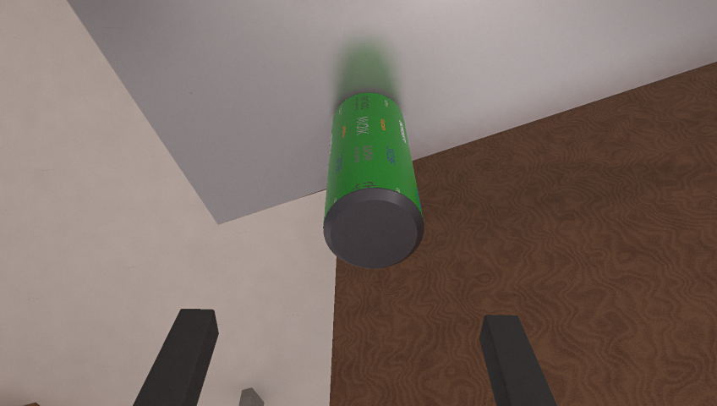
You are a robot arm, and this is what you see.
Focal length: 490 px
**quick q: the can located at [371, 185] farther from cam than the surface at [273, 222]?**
No.

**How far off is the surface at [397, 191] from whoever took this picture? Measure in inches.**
~9.7 inches.

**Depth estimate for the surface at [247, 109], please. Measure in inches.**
~14.1 inches.

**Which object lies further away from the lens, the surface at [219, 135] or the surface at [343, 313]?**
The surface at [343, 313].

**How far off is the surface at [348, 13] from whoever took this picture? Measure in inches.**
~12.6 inches.

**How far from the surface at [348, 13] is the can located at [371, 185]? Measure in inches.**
~5.4 inches.

